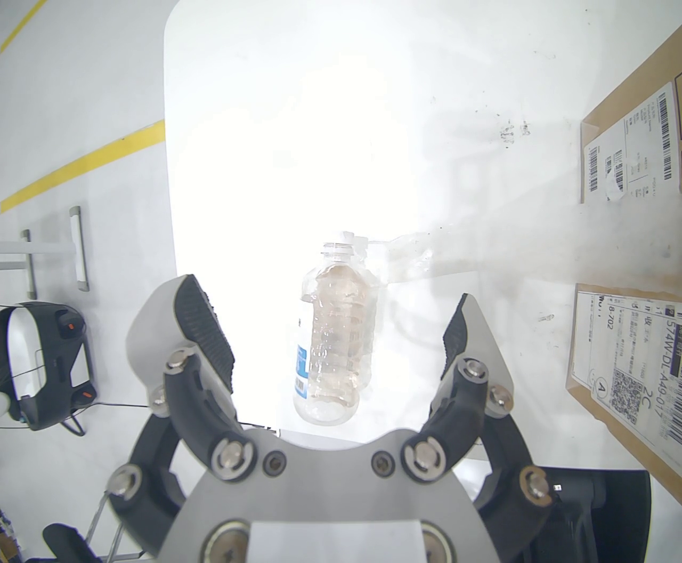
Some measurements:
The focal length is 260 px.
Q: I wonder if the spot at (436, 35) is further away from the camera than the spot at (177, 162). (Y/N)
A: N.
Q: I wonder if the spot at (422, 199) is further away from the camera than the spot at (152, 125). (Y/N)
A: N.
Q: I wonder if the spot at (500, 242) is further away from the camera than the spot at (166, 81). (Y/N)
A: N.
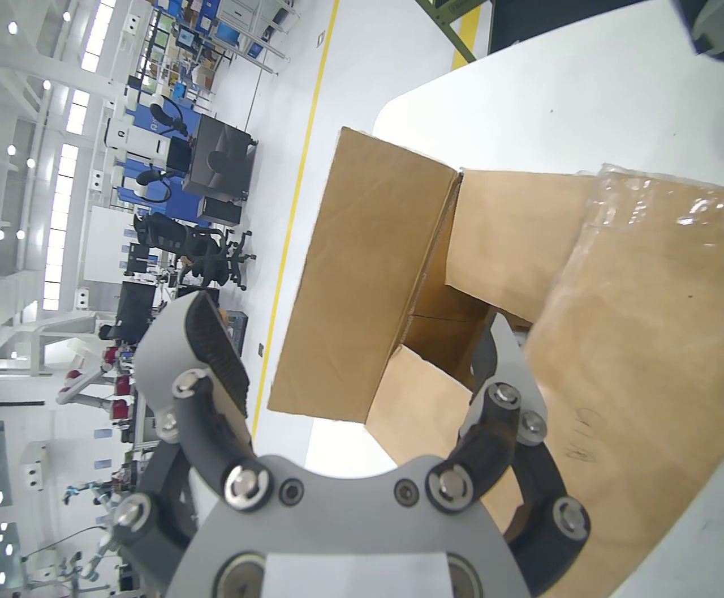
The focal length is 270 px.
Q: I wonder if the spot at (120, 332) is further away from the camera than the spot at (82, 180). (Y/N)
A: N.
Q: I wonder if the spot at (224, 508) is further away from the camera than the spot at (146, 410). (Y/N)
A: N.
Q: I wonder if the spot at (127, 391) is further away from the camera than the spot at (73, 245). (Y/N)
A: N.
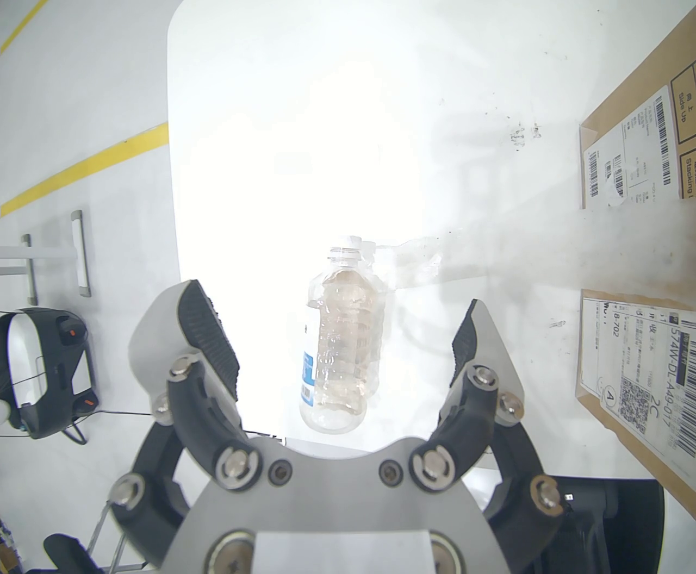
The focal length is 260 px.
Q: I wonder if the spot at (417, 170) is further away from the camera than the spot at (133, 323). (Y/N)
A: N.
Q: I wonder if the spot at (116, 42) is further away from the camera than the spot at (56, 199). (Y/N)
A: N.
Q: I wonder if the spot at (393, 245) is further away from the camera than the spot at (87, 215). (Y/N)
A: N.
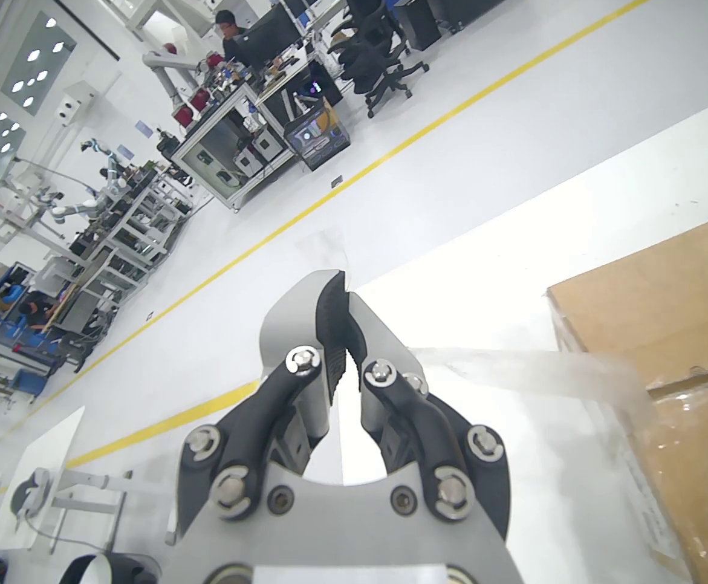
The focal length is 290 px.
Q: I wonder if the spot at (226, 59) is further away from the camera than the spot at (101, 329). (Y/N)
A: N.
